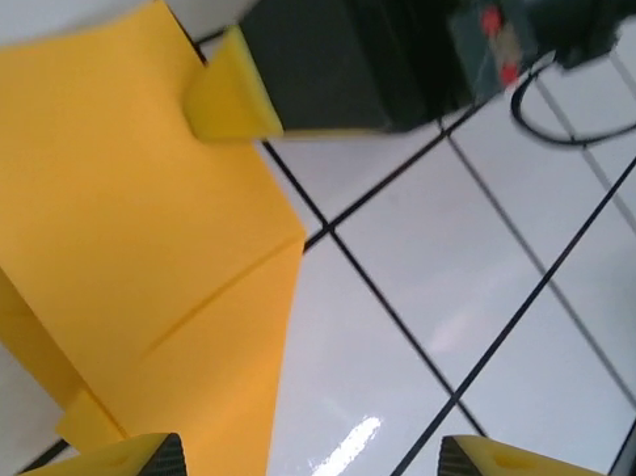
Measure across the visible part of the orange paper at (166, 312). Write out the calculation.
Physical size ~ 16.5 cm
Edges: (4, 49), (264, 469)
Size in the image = sqrt((264 - 4)**2 + (469 - 49)**2) = 494 px
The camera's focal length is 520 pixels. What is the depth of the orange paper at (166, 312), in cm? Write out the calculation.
Depth = focal length * physical size / size in the image = 520 * 16.5 / 494 = 17.4 cm
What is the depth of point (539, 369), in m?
0.28
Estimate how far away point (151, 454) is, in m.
0.08
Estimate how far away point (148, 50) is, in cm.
18.7
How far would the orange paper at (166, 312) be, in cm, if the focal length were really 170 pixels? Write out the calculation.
Depth = focal length * physical size / size in the image = 170 * 16.5 / 494 = 5.7 cm
